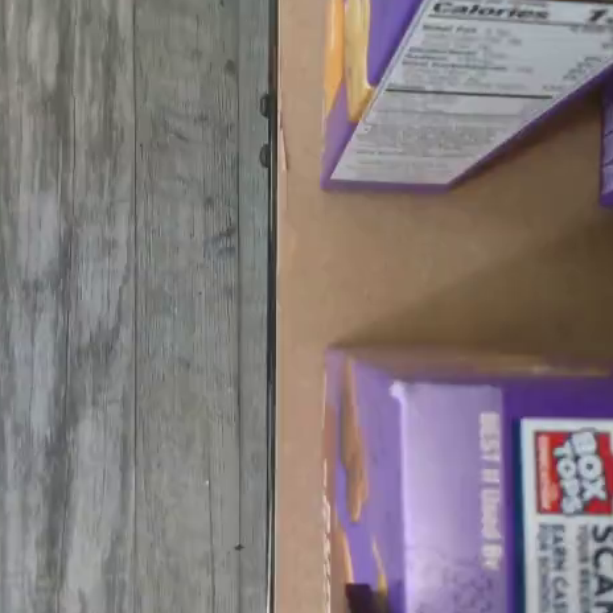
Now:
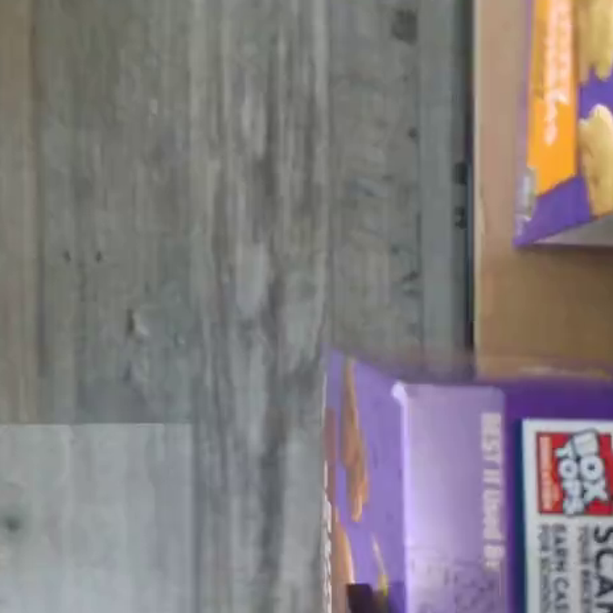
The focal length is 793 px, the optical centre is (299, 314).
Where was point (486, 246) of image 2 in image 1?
[287, 187]
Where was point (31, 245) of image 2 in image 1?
out of view
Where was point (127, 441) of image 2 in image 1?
out of view
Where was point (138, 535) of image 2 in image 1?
out of view
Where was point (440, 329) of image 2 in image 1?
[261, 294]
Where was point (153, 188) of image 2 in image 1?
out of view
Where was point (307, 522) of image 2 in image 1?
[101, 518]
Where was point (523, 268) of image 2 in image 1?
[329, 214]
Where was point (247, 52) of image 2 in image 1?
out of view
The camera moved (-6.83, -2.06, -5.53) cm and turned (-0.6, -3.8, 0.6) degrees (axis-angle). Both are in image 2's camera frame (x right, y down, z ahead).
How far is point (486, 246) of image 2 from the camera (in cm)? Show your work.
Match in image 1: (287, 187)
Lens distortion: small
Corrected for the turn = (287, 187) rotated by (0.6, 3.8, -0.6) degrees = (338, 178)
Disparity in x = 338 - 486 = -148 px
Pixels from centre = 338 - 299 = 39 px
Depth = (focal length · move right - pixels from centre · move ahead) / disparity = (793 · (-6.83) - 39 · (-5.53)) / (-148) = (-5416.19 - (-215.67)) / (-148) = -5200.52 / (-148) = 35.1 cm
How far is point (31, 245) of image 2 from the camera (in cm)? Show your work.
Match in image 1: out of view, so can't triangulate
Depth by eye ≈ 42.4 cm
